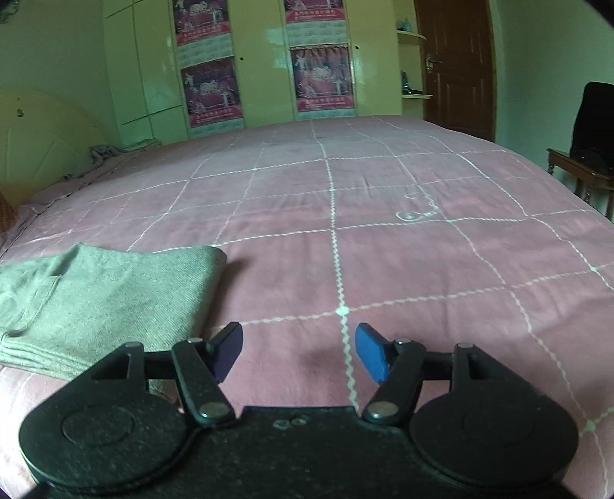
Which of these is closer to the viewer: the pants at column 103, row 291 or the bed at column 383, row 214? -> pants
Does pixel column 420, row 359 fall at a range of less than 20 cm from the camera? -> Yes.
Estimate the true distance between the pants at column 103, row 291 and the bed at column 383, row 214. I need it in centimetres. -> 36.3
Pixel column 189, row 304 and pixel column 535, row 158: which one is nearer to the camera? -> pixel column 189, row 304
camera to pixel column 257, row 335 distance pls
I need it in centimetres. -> 21.0
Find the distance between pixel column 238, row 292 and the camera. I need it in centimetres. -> 25.7
